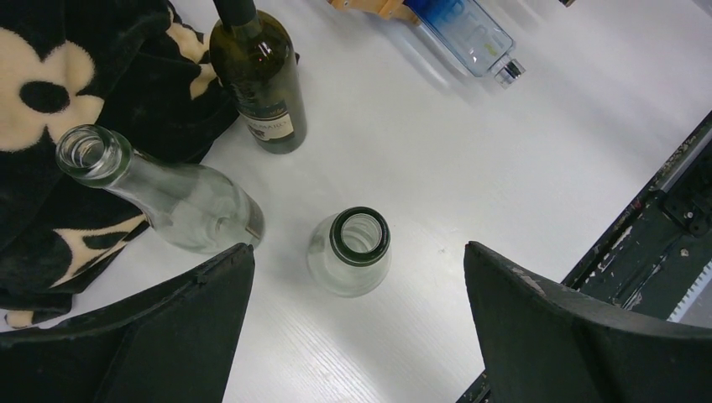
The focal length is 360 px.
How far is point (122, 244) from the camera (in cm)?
43.9
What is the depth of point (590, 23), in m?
0.576
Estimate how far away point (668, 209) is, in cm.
51.5
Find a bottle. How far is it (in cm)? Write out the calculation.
Location: (253, 58)
Endpoints: (220, 81), (296, 69)
Apparent size = √((296 − 220)² + (81 − 69)²) = 77 px
True size ≈ 6.9 cm
Distance = focal length × true size / apparent size = 360 × 6.9 / 77 = 32.3 cm
